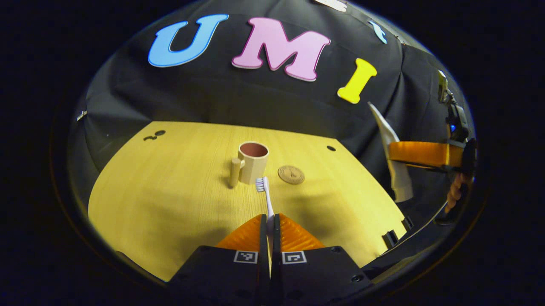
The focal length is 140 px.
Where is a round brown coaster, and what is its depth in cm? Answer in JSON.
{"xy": [291, 174], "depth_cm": 41.3}
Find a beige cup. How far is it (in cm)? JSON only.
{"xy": [253, 161], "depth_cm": 29.4}
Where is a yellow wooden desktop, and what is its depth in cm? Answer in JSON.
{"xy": [170, 199], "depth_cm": 22.8}
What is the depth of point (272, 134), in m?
0.619
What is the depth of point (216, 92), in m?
0.468
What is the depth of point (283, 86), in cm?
49.6
